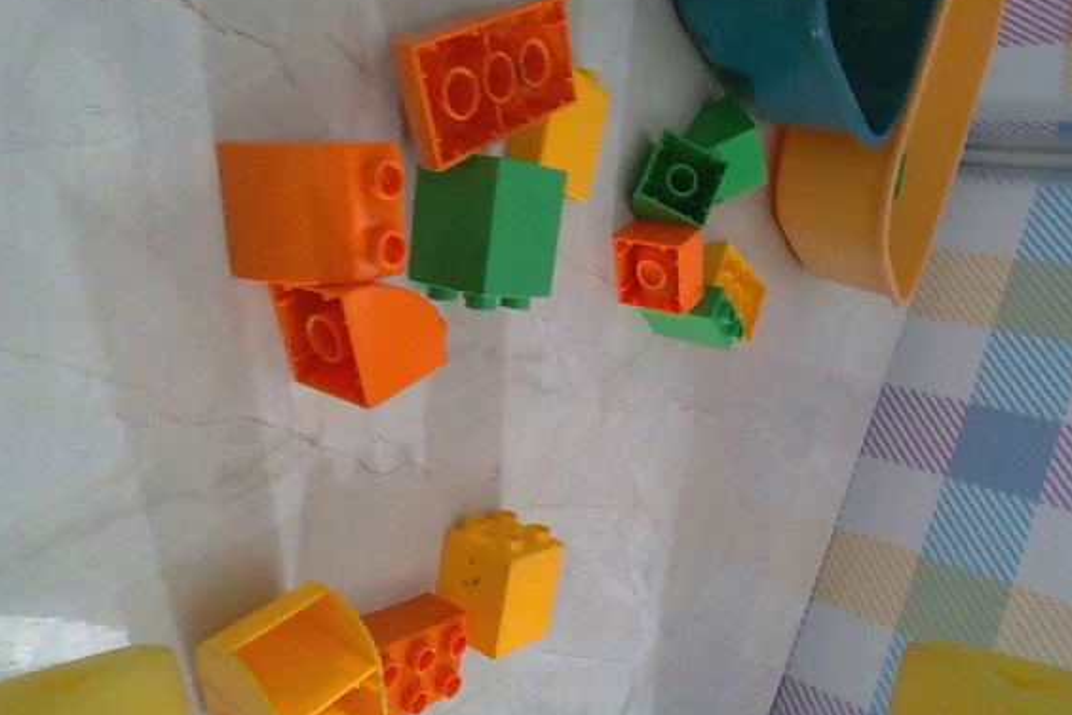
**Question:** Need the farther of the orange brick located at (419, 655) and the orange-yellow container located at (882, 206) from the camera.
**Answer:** orange-yellow container

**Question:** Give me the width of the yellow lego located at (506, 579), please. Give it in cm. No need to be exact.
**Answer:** 4

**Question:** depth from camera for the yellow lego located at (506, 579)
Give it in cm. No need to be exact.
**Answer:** 26

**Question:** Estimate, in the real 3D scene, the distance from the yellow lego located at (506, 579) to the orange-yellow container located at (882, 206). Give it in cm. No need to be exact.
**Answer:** 27

